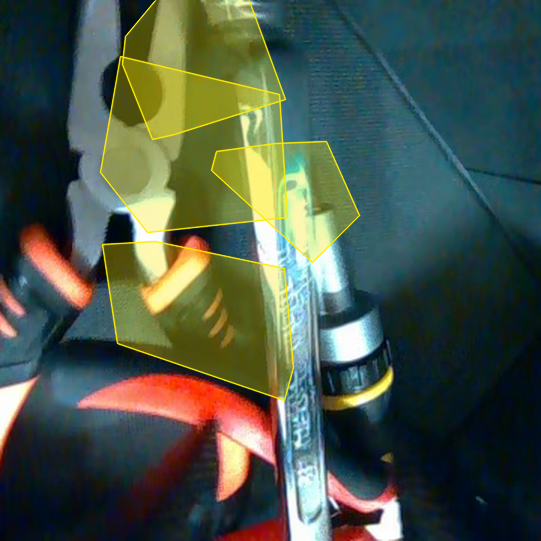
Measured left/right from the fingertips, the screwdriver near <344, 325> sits 9 millimeters right.
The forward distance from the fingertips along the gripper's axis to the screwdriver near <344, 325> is 28 millimeters.
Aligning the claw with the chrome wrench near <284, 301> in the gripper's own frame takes 3 millimeters left and 28 millimeters up.
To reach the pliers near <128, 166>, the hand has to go left.
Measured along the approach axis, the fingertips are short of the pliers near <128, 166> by 24 millimeters.
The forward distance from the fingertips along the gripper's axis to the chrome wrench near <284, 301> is 7 millimeters.
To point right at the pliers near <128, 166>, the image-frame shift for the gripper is up.
